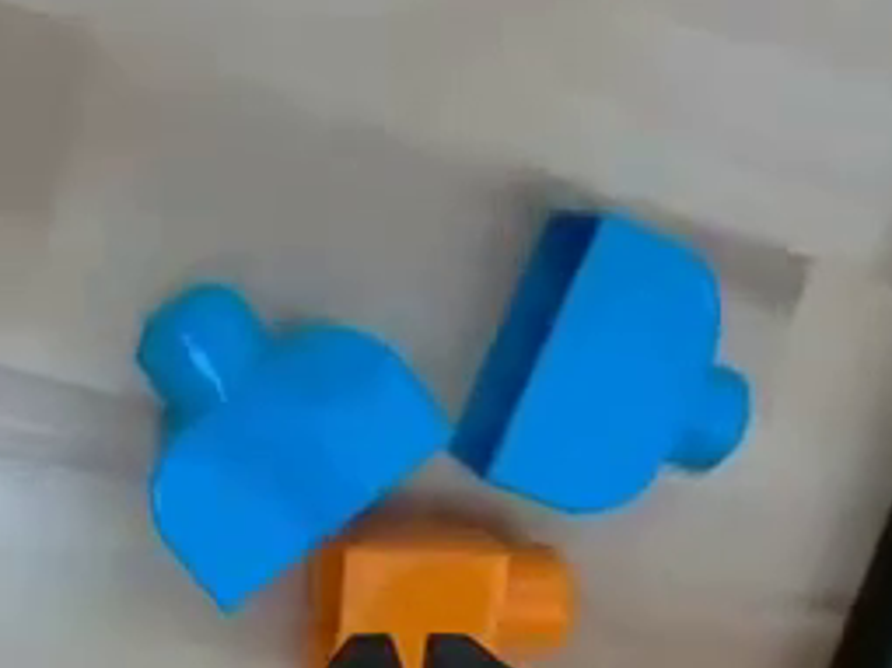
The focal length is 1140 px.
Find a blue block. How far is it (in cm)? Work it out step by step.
Position in the image: (302, 414)
Edge pixels: (169, 301), (341, 526)
Span in pixels = sqrt((341 - 169)^2 + (526 - 301)^2) = 283 px
Real span ≈ 6.0 cm
Distance from the camera = focal length * real span / span in pixels = 1140 * 6.0 / 283 = 24.2 cm
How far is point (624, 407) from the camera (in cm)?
25.0
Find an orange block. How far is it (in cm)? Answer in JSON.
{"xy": [418, 578], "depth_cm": 25.2}
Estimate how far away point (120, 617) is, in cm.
27.5
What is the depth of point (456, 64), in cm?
25.5
